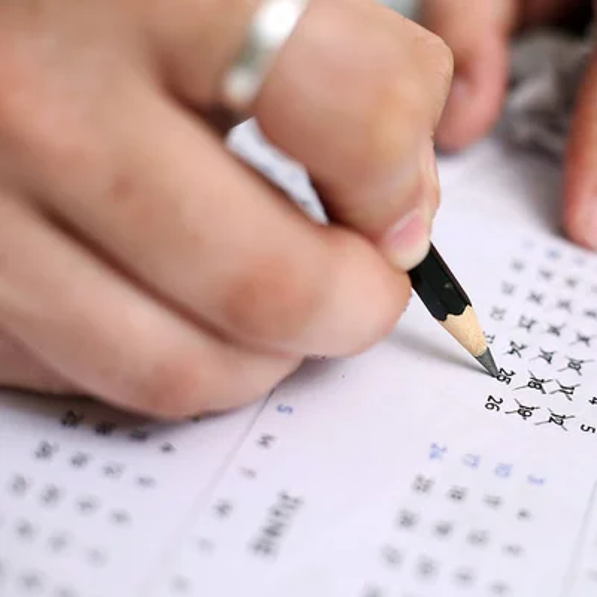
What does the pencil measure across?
0.007 m
